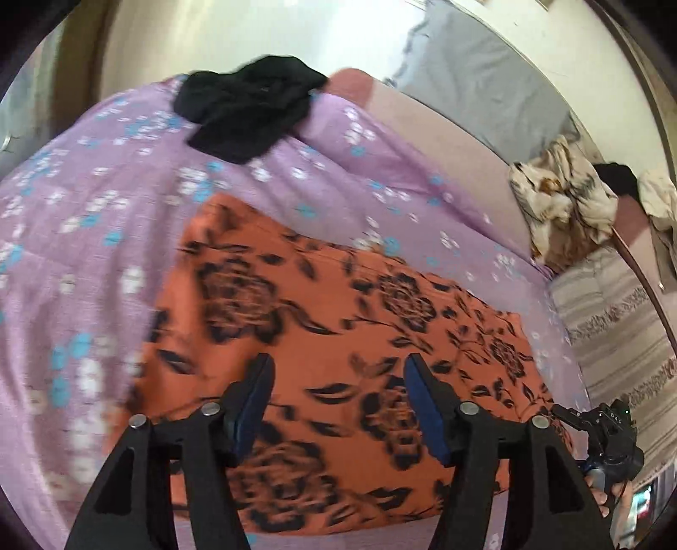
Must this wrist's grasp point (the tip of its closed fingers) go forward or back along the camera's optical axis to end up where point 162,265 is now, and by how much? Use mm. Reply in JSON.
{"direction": "forward", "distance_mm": 41}

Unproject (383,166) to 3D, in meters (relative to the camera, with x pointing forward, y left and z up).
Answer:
(0.469, -0.093, 0.247)

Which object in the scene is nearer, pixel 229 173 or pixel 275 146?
pixel 229 173

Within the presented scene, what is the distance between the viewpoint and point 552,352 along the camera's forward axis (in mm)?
385

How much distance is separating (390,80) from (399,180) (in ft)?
1.06

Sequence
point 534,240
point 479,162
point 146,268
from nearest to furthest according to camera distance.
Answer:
point 146,268 → point 479,162 → point 534,240

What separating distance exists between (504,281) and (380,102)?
17.47 inches

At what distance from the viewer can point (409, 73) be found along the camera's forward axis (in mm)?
468

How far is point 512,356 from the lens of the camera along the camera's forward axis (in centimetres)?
27.3

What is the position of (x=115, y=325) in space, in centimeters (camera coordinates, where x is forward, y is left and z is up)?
(12.7, 15.1, -2.4)

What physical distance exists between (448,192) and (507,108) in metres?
0.39

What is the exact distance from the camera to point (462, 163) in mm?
484

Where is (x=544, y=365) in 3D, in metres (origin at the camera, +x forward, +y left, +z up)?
(0.344, -0.374, -0.135)

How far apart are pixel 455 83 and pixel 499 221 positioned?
37.8 centimetres

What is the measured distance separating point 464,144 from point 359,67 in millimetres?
362

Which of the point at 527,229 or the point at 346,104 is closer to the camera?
the point at 346,104

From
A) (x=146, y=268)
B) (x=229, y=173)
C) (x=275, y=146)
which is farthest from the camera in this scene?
(x=275, y=146)

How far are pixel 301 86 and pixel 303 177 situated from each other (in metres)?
0.26

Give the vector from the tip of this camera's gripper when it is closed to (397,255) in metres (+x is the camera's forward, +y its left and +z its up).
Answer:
(0.188, -0.076, 0.079)

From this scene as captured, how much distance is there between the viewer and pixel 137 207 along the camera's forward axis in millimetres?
190

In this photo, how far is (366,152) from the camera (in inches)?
17.95

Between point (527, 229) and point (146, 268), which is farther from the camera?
point (527, 229)

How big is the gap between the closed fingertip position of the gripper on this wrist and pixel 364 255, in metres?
0.14

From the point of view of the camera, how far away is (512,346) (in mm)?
287

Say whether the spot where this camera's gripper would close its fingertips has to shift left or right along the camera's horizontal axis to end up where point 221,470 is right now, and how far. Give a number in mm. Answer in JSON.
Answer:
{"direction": "left", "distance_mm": 30}

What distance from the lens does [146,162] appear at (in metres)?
0.23

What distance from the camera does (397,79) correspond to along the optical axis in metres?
0.50
